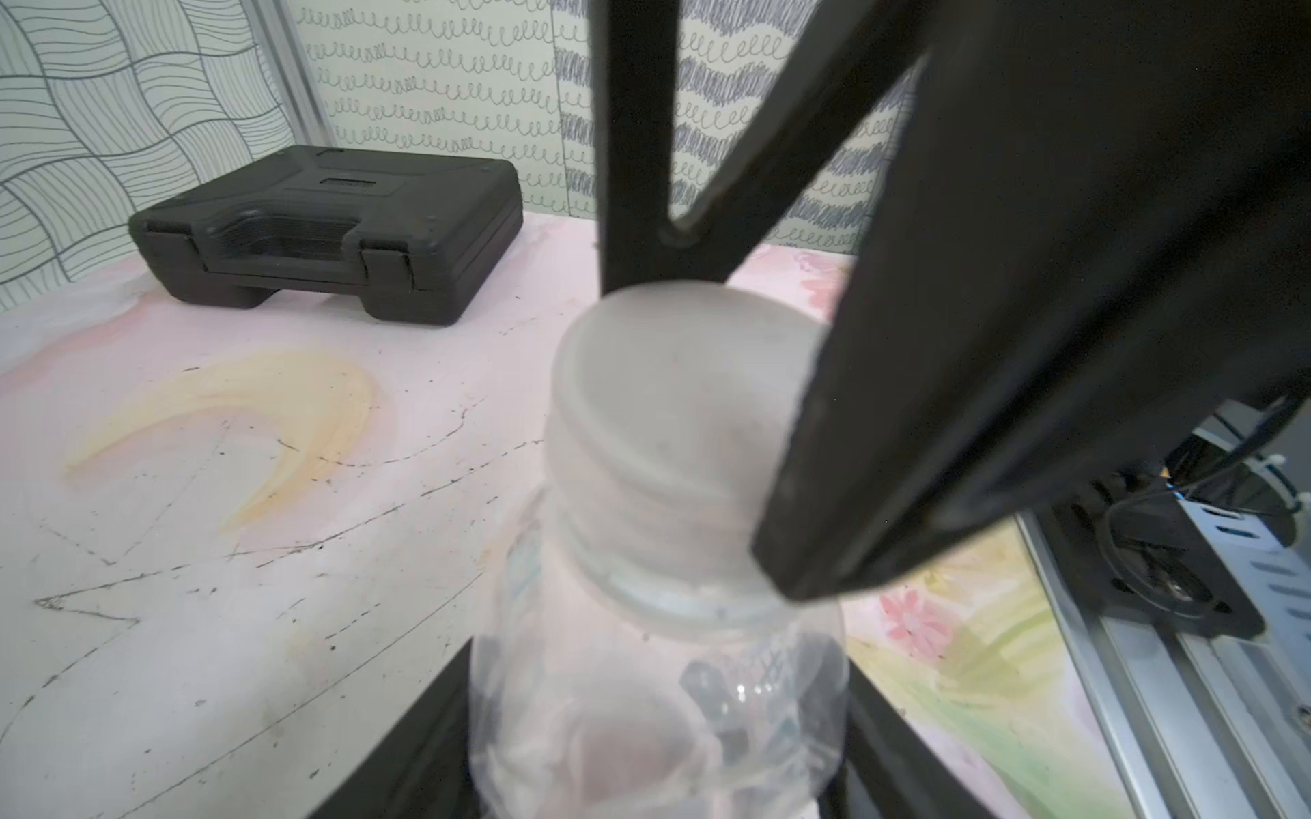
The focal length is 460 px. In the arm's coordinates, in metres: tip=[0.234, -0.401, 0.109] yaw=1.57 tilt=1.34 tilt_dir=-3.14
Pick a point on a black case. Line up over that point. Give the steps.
Black case: pixel (393, 228)
Going straight down, the gripper lands at: (654, 789)
Error right in the image ≈ -0.179 m
Error up in the image ≈ 0.279 m
Image right, in the arm's axes = (cos(yaw), sin(yaw)) = (cos(1.57), sin(1.57)) = (0.001, 1.000)
Image up, in the arm's axes = (-sin(yaw), cos(yaw)) = (-1.000, 0.001)
Move = error right × image right + error up × image up = -0.179 × (0.001, 1.000) + 0.279 × (-1.000, 0.001) = (-0.279, -0.179) m
New position = tip + move = (0.234, -0.401) + (-0.279, -0.179) = (-0.045, -0.580) m
Distance to move = √((-0.279)² + (-0.179)²) = 0.331 m
Already lined up (within 0.02 m)? 0.331 ≥ 0.02, so no
